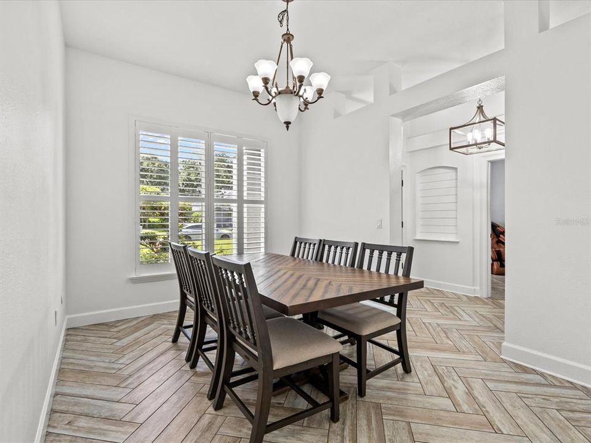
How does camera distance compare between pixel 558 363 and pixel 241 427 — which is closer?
pixel 241 427

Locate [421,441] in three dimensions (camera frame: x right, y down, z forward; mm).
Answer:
(646, 1129, 1659)

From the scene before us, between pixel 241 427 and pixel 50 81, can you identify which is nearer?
pixel 241 427

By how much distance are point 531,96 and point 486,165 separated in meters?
2.30

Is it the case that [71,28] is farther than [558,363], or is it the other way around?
[71,28]

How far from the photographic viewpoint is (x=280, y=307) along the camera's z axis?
5.29ft

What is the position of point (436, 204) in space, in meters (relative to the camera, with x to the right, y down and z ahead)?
(2.24, -0.27, 5.14)

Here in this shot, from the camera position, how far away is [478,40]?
3.21m

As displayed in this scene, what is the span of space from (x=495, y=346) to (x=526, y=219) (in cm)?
118

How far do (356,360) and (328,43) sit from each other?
9.86 feet

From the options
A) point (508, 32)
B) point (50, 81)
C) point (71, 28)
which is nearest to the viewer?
point (50, 81)

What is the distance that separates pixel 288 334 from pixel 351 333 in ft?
1.66

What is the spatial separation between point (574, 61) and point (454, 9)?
3.39 ft

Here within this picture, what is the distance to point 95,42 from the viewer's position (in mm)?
3307

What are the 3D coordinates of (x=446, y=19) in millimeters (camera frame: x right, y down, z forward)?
(1346, -1795, 2879)

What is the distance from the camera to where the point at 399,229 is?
3861 mm

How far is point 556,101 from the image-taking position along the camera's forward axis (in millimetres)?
2334

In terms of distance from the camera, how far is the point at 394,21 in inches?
115

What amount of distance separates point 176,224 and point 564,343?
390 centimetres

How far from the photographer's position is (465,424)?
1790 millimetres

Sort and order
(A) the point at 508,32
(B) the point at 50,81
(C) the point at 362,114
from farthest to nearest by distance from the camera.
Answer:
(C) the point at 362,114, (A) the point at 508,32, (B) the point at 50,81

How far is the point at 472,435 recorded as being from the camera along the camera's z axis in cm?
170

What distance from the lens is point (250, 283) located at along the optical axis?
5.07 feet
